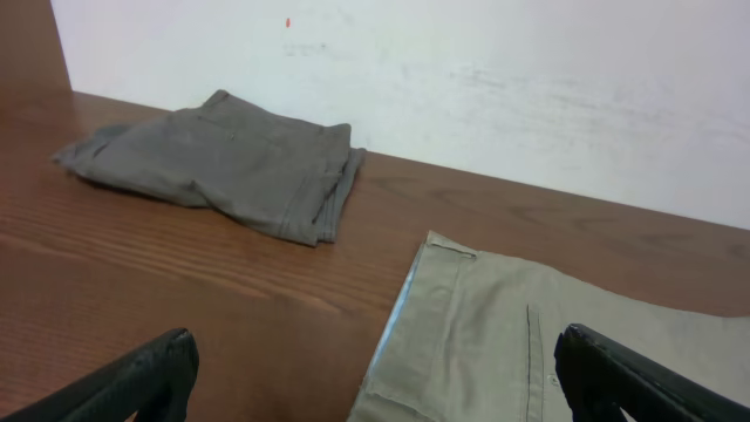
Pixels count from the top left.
Operator: How should I move, left or right, to get my gripper in line with the light khaki garment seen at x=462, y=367? Use a full sentence.
Robot: To center on the light khaki garment, the arm must translate right.
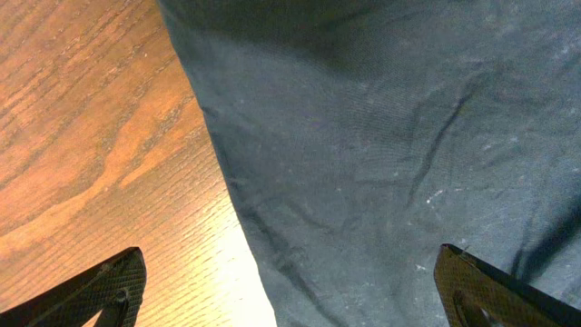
Operator: How should I move, left or right, to get my gripper in line with the navy garment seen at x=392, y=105? Use a full sentence.
Robot: To center on the navy garment, the arm must translate right.
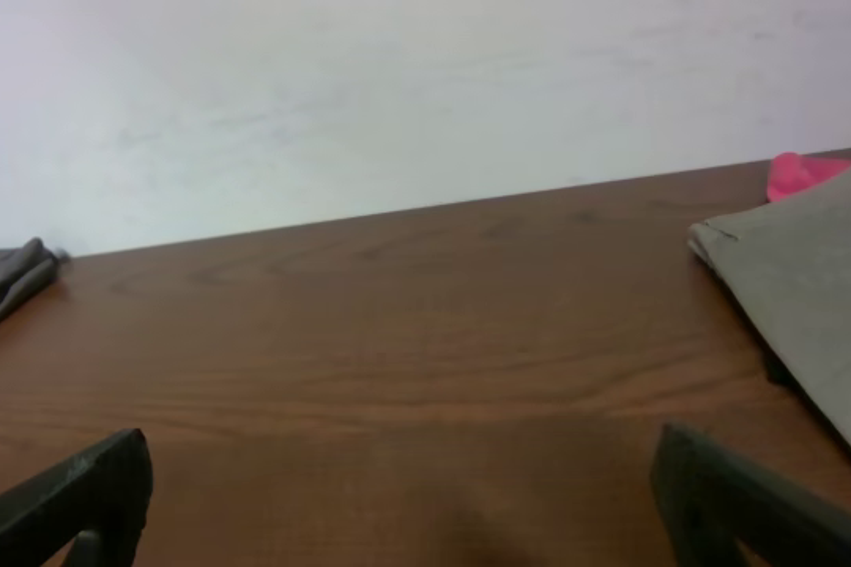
Operator: How should I move, left or right, to get my gripper in line with the light khaki garment seen at x=806, y=254? Use a full sentence.
Robot: To center on the light khaki garment seen at x=806, y=254, the arm must translate right.
